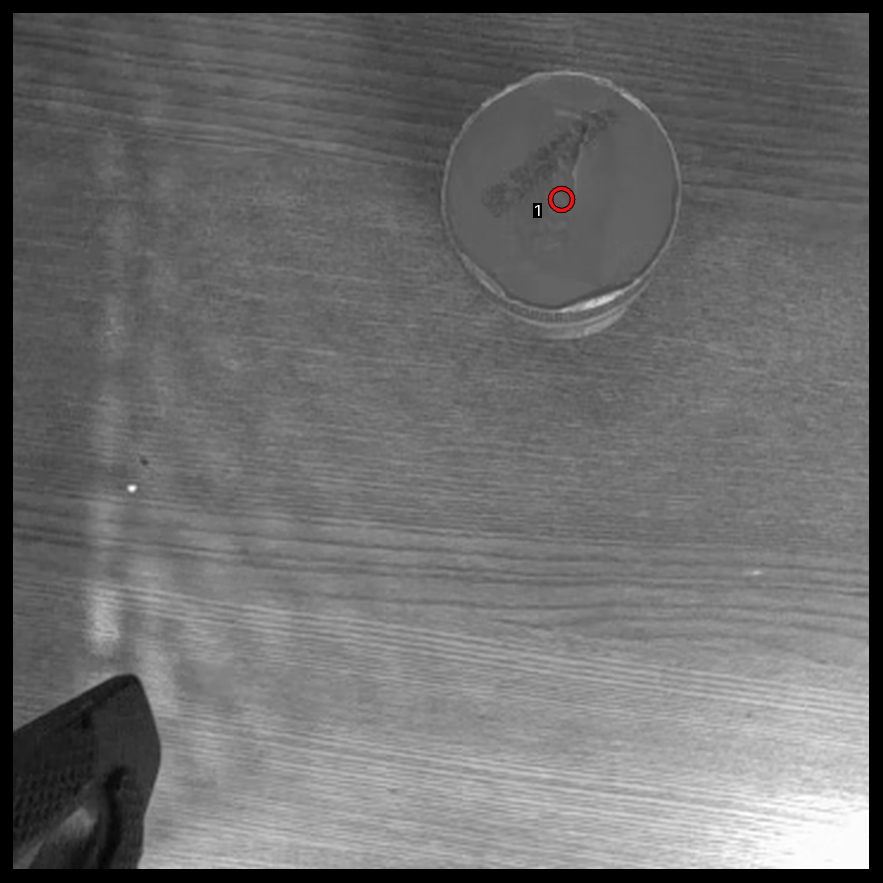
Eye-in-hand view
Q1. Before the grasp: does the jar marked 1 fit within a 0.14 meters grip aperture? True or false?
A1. true

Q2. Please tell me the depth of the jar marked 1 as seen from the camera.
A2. 0.210 meters

